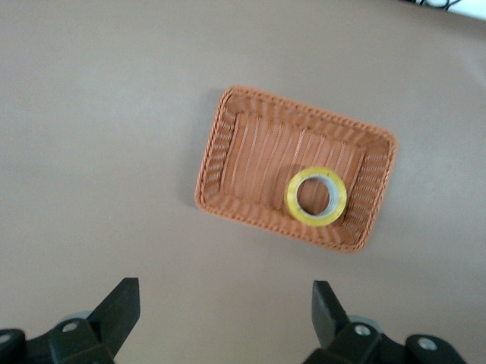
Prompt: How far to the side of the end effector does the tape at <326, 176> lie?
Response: 16.4 centimeters to the right

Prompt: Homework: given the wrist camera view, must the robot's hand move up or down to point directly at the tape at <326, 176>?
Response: up

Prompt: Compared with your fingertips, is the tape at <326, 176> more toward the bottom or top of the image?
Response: top

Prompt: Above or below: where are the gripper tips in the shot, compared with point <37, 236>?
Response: below

